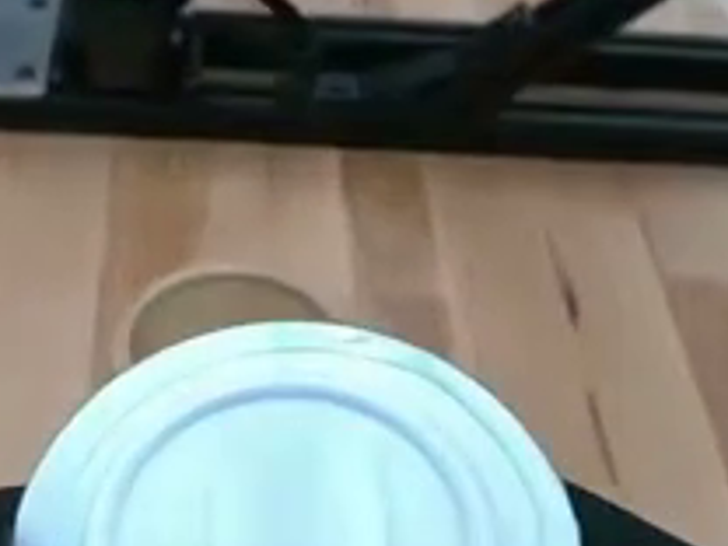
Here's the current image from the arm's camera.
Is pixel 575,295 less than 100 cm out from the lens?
Yes
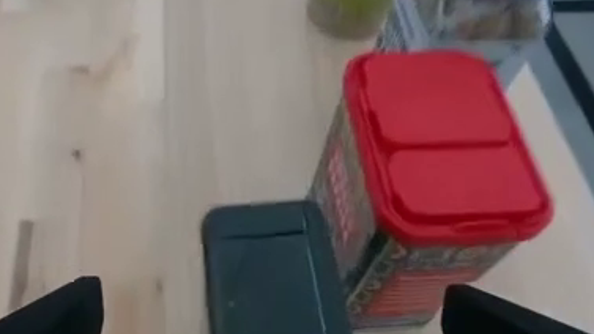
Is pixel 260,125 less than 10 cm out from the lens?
No
